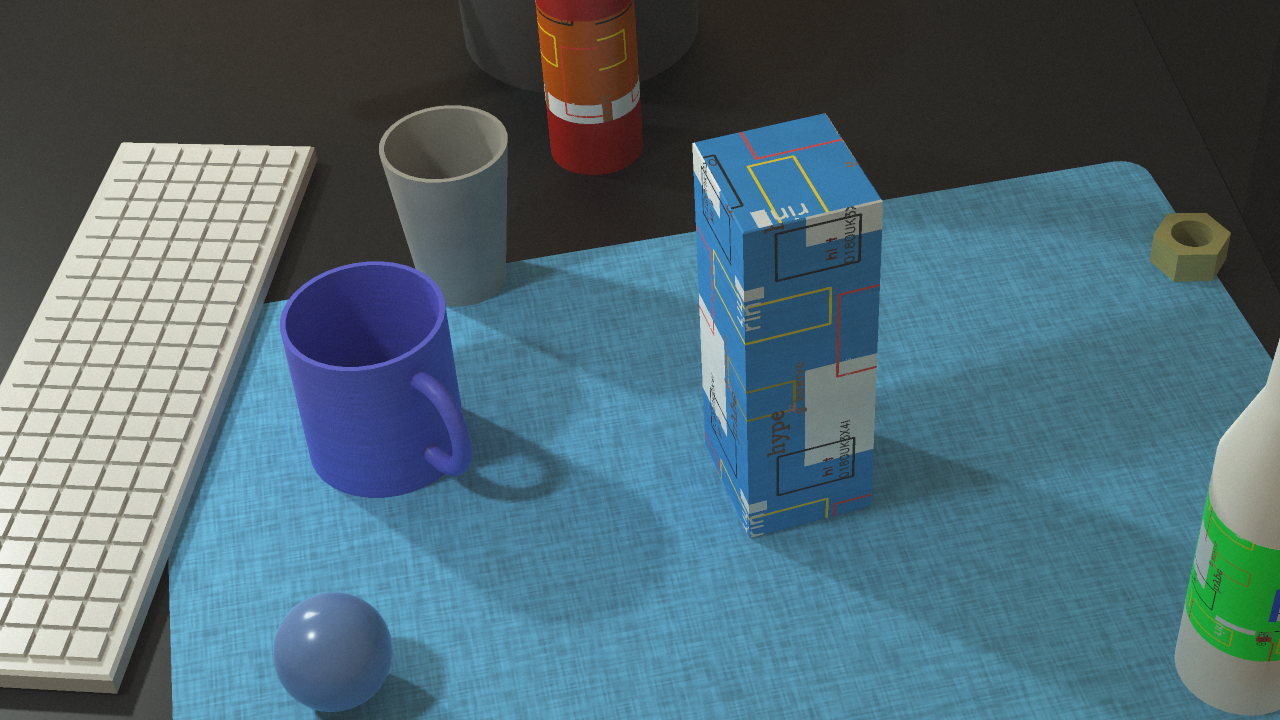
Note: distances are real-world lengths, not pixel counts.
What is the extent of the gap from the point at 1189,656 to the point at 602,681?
278 mm

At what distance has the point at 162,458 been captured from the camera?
3.481ft

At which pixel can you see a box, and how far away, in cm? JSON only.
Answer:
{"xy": [788, 320], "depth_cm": 92.2}

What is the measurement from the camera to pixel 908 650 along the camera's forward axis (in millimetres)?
957

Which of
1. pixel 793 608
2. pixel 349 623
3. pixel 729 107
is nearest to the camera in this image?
pixel 349 623

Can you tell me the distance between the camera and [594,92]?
121.2cm

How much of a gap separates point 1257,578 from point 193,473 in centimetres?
55.2

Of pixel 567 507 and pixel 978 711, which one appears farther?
pixel 567 507

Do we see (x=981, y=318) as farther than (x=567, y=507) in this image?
Yes

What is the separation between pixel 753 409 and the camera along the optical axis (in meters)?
0.95

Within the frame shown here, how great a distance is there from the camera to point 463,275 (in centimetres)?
114.4

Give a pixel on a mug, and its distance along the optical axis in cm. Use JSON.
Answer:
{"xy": [383, 403], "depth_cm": 100.6}

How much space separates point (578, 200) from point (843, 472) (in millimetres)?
315

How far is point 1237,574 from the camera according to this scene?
862mm

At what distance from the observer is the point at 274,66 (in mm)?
1366

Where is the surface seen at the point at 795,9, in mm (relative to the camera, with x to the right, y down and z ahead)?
(110, -247, 1384)

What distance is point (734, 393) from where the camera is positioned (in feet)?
3.18

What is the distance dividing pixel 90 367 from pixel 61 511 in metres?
0.11

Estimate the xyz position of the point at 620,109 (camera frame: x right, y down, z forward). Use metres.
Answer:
(-0.012, -0.157, 1.228)
